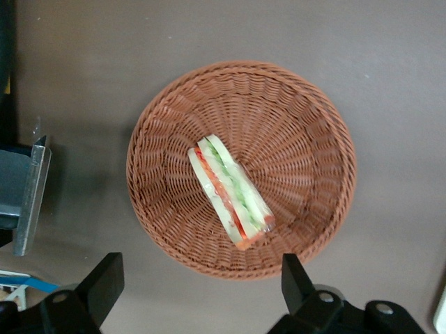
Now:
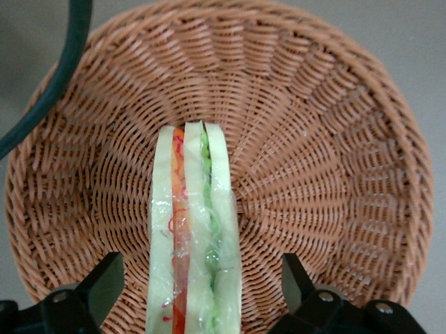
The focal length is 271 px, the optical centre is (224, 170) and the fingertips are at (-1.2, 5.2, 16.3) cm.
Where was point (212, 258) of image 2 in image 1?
[239, 195]
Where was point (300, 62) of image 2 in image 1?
[263, 85]
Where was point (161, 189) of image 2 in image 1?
[204, 179]
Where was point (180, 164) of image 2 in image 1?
[205, 164]
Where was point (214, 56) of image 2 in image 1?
[220, 89]
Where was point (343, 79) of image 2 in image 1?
[288, 90]
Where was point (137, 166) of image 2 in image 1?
[186, 159]
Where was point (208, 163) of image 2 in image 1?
[218, 156]
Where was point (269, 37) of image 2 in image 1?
[245, 77]
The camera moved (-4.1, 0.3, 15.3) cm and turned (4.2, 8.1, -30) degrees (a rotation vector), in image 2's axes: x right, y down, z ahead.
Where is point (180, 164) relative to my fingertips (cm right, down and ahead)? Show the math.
In image 1: (205, 164)
Lens distortion: small, but the shift is too small to rely on once the turn is undone
Depth by eye ≈ 17.3 cm
Right of the camera = (x - centre x) · depth / focal length = (180 - 224) · 17.3 / 271 = -2.8 cm
Down from the camera = (y - centre y) · depth / focal length = (164 - 170) · 17.3 / 271 = -0.4 cm
Offset = (right, down, depth) - fingertips = (-2.8, -0.4, 17.3) - (-1.2, 5.2, 16.3) = (-1.6, -5.6, 1.0) cm
Between the fingers? no
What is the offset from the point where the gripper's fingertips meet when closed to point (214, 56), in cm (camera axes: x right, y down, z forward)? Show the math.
In image 1: (220, 89)
Lens distortion: small
Corrected for the turn = (220, 89) rotated by (-4.2, -8.1, 30) degrees = (219, 108)
Shift in y = 108 - 56 = 52 px
Pixels from centre = 108 - 170 = -62 px
Depth = (focal length · move down - pixels from centre · move ahead) / shift = (271 · 0.3 - (-62) · 15.3) / 52 = (81.3 - (-948.6)) / 52 = 1029.9 / 52 = 19.8 cm
Right of the camera = (x - centre x) · depth / focal length = (214 - 224) · 19.8 / 271 = -0.7 cm
Down from the camera = (y - centre y) · depth / focal length = (56 - 170) · 19.8 / 271 = -8.3 cm
Offset = (right, down, depth) - fingertips = (-0.7, -8.3, 19.8) - (-1.2, 5.2, 16.3) = (0.5, -13.5, 3.5) cm
Between the fingers? no
